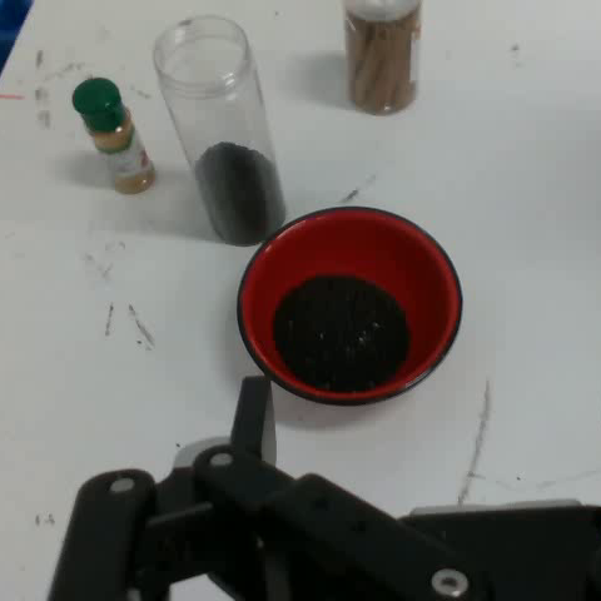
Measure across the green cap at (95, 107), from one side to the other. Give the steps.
Physical span ≈ 3.2 cm
Edges: (83, 116), (118, 92)
Span in pixels = √((118 - 83)² + (116 - 92)²) = 42 px
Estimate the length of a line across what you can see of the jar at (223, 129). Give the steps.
Physical span ≈ 6.0 cm
Edges: (181, 142), (265, 118)
Span in pixels = √((265 - 181)² + (142 - 118)²) = 87 px
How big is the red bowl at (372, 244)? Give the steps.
Physical span ≈ 15.1 cm
Edges: (238, 306), (461, 306)
Span in pixels = 461 - 238 = 223 px
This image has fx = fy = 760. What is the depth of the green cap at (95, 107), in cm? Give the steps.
Distance from the camera = focal length × physical span / span in pixels = 760 × 3.2 / 42 = 57.9 cm
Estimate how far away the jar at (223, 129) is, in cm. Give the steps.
Distance from the camera = focal length × physical span / span in pixels = 760 × 6.0 / 87 = 52.4 cm
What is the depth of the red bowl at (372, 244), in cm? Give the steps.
Distance from the camera = focal length × physical span / span in pixels = 760 × 15.1 / 223 = 51.5 cm
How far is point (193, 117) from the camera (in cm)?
48.9
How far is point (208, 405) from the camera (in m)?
0.553
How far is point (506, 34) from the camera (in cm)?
70.8
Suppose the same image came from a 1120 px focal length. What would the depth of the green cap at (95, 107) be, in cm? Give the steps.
Distance from the camera = focal length × physical span / span in pixels = 1120 × 3.2 / 42 = 85.3 cm
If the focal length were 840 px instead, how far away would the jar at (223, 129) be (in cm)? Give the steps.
Distance from the camera = focal length × physical span / span in pixels = 840 × 6.0 / 87 = 57.9 cm
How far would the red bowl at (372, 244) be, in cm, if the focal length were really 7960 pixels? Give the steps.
Distance from the camera = focal length × physical span / span in pixels = 7960 × 15.1 / 223 = 539.0 cm
